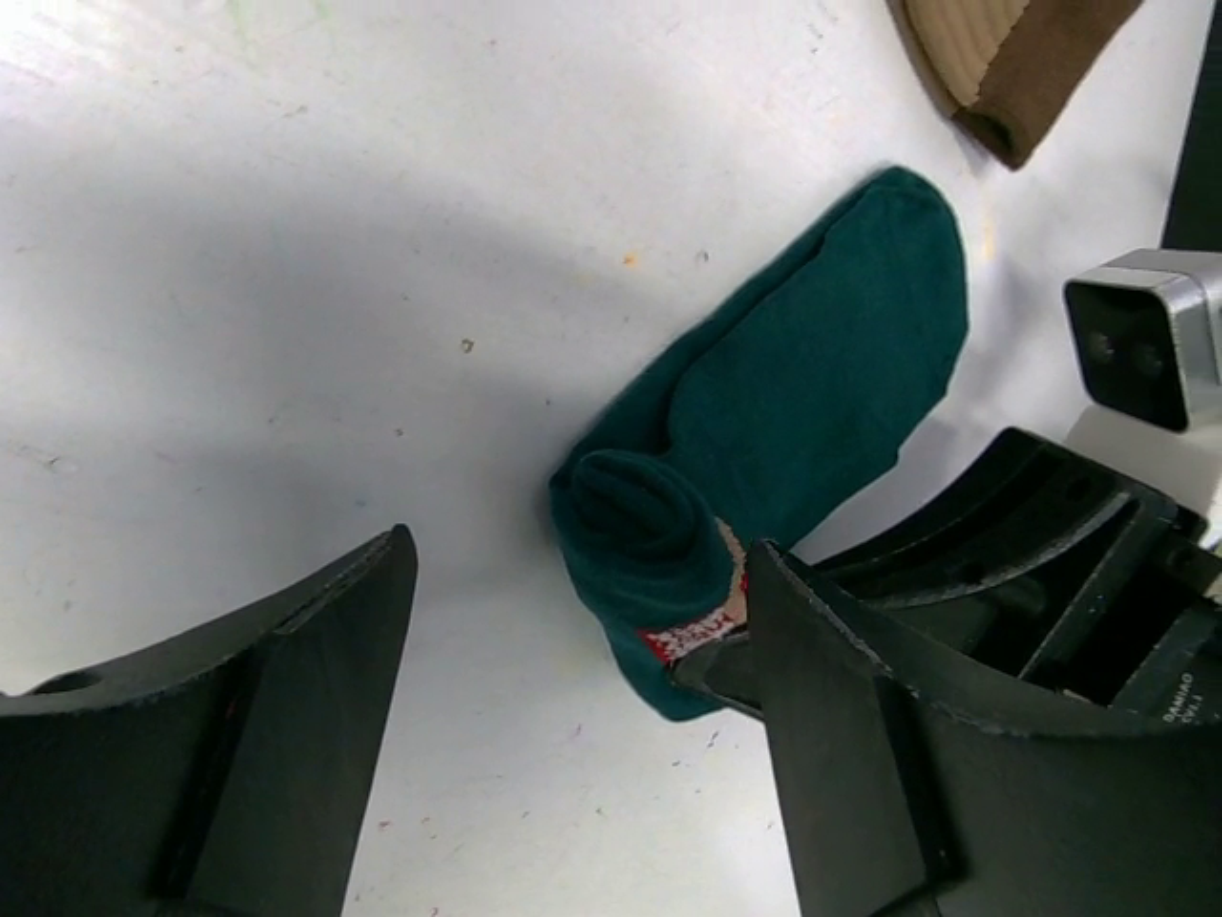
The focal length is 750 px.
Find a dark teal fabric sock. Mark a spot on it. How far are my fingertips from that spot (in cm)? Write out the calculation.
Where the fingertips would meet: pixel (578, 552), depth ≈ 14.9 cm
Dark teal fabric sock: pixel (787, 400), depth ≈ 21.3 cm
Forward = object depth − fingertip depth = 21.3 − 14.9 = 6.4 cm
Right of the fingertips ≈ 5.7 cm
Down from the fingertips ≈ -3.6 cm
Total distance = √(forward² + right² + down²) = √(6.4² + 5.7² + (-3.6)²) = 9.3 cm
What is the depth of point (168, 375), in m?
0.130
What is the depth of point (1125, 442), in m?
0.211
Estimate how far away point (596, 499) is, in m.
0.182
